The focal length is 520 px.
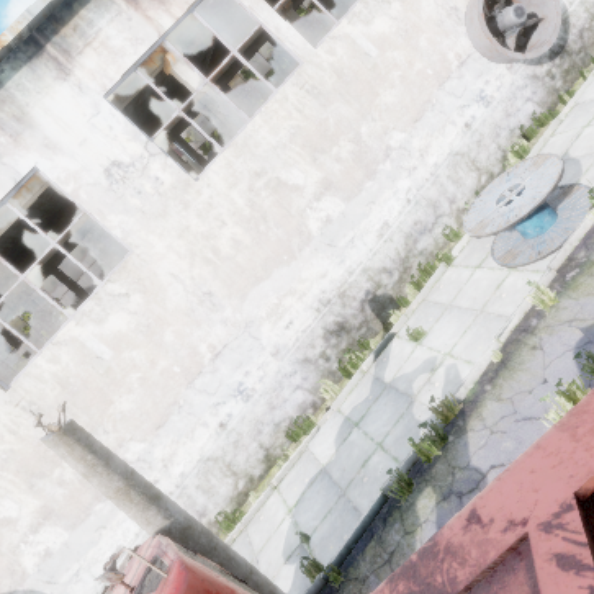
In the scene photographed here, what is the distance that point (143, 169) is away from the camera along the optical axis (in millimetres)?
10563

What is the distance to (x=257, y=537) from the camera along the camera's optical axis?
10660mm

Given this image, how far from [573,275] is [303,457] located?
6.15 metres

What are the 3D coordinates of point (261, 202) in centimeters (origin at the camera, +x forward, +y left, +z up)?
(1135, 82, 214)

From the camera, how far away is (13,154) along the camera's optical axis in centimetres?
981

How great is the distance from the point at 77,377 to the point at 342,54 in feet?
29.9

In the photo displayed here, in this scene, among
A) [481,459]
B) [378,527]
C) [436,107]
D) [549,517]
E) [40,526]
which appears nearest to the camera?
[549,517]

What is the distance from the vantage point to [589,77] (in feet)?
41.4

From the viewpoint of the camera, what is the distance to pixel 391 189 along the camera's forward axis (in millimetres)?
12207

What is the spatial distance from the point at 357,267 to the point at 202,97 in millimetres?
6351

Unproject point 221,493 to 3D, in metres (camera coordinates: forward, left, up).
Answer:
(11.76, 1.67, -4.11)

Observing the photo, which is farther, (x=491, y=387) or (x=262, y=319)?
(x=262, y=319)

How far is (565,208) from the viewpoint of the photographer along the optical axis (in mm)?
10013

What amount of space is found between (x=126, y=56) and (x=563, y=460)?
1065 cm

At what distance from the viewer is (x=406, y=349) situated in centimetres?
1107

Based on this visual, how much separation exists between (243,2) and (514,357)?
9.01 metres

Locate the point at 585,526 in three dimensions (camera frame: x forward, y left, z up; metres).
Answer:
(2.49, -1.20, -0.94)

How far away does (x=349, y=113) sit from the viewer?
38.5 feet

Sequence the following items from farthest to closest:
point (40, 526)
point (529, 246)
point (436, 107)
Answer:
point (436, 107)
point (40, 526)
point (529, 246)

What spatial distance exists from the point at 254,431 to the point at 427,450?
452 cm

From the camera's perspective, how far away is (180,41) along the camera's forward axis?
13.2m

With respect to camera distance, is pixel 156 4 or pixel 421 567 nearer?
pixel 421 567

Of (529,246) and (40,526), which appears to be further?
(40,526)
